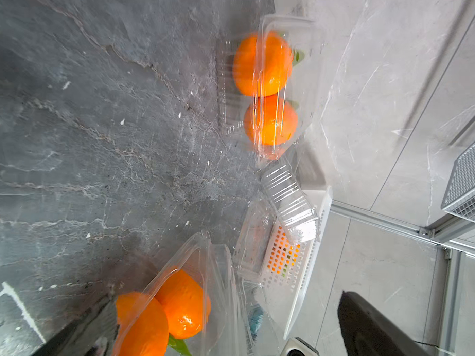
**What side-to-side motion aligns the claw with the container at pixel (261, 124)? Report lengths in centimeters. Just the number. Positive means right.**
3.4

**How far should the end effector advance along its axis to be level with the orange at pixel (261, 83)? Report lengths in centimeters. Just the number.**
16.4

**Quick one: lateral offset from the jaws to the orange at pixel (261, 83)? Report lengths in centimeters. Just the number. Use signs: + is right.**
2.9

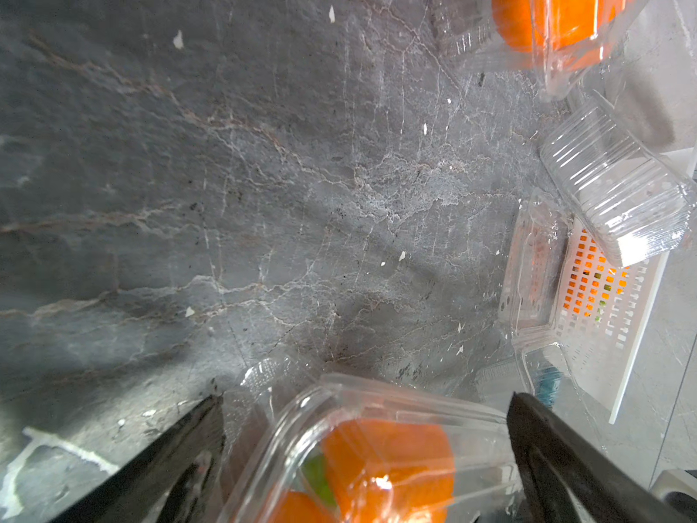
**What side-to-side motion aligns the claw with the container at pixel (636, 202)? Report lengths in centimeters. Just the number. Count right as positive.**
20.6

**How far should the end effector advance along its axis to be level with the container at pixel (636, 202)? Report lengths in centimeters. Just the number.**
15.4

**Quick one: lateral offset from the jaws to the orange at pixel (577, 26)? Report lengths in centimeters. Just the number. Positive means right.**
8.8

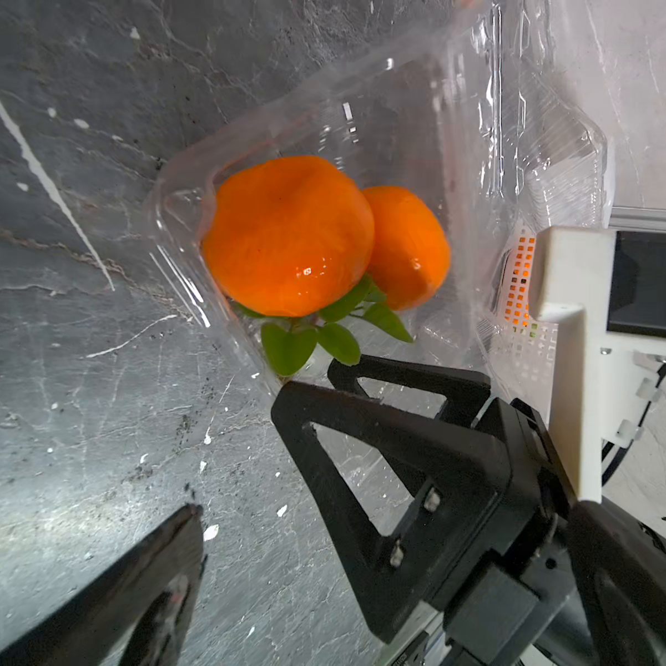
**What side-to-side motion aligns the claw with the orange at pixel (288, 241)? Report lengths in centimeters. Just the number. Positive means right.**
-3.4

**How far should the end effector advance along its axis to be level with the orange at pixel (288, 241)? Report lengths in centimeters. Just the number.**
6.1

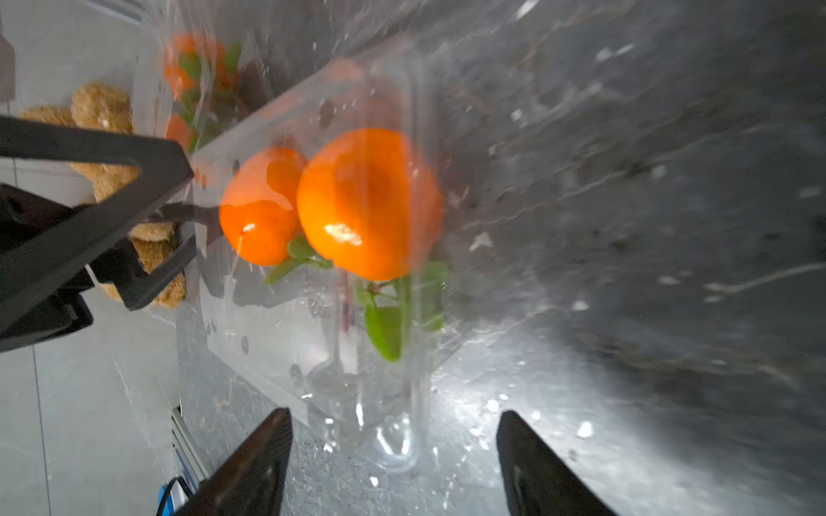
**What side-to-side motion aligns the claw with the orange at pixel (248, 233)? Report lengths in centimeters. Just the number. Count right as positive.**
-8.2

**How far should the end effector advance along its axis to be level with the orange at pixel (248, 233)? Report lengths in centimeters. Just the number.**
8.2

